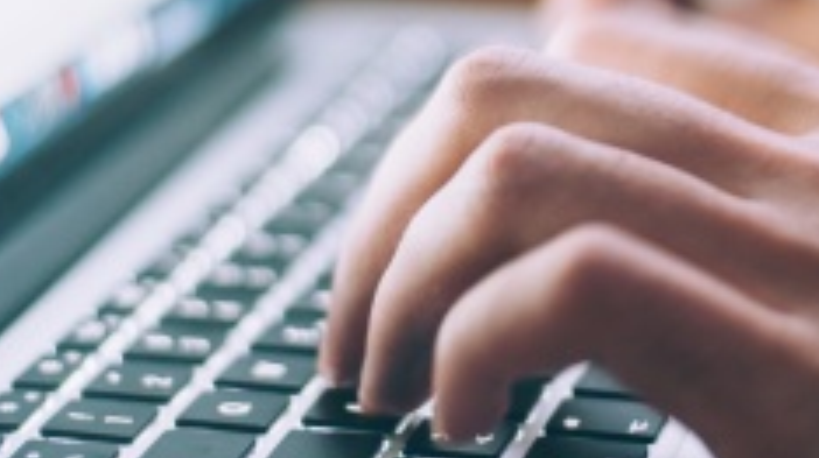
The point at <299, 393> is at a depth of 509 millimeters.
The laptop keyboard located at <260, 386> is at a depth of 512 millimeters.
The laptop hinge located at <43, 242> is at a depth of 575 millimeters.
